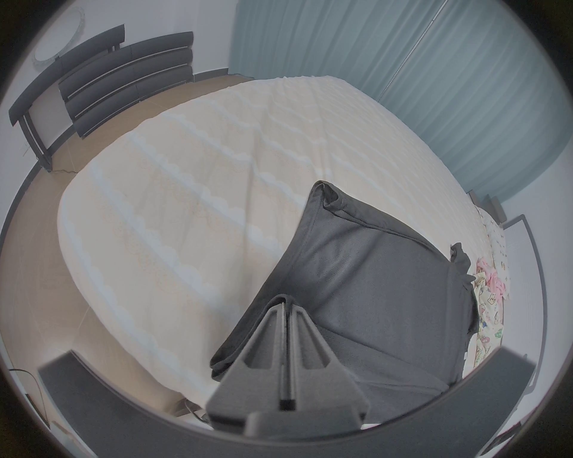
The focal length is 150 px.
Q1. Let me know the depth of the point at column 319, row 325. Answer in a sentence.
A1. The point at column 319, row 325 lies at roughly 13.7 cm from the camera.

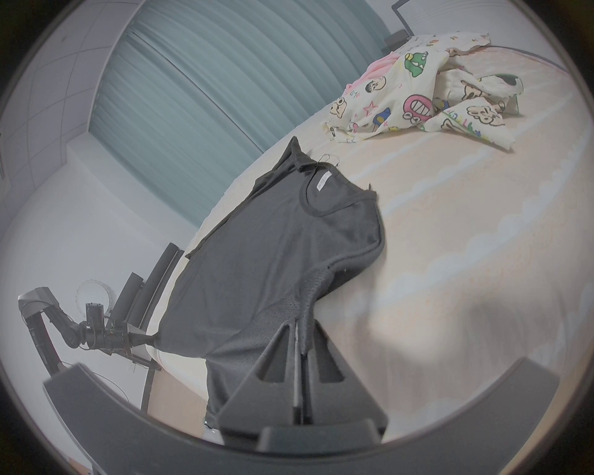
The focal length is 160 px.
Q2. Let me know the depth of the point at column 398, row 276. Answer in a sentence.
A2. The point at column 398, row 276 lies at roughly 9.5 cm from the camera.

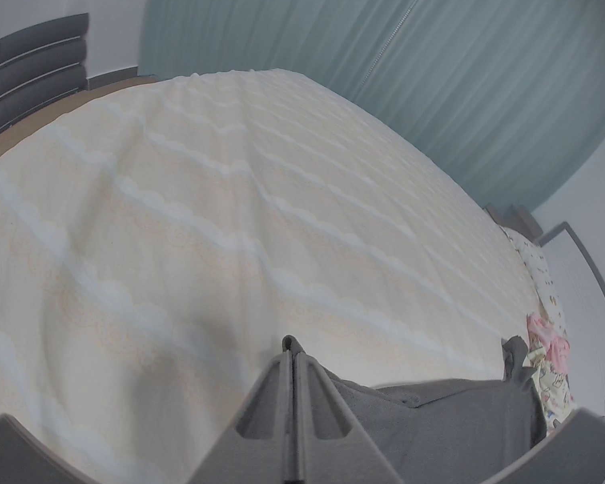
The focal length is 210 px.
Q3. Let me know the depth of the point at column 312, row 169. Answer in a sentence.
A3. The point at column 312, row 169 lies at roughly 27.2 cm from the camera.

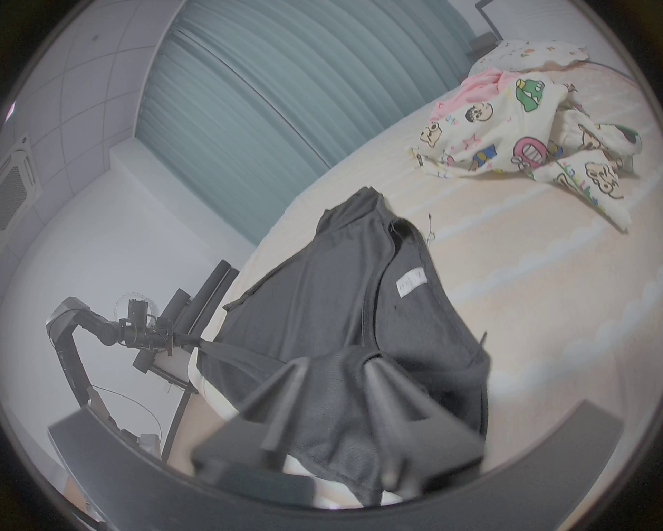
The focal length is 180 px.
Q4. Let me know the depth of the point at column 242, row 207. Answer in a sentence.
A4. The point at column 242, row 207 lies at roughly 208.8 cm from the camera.

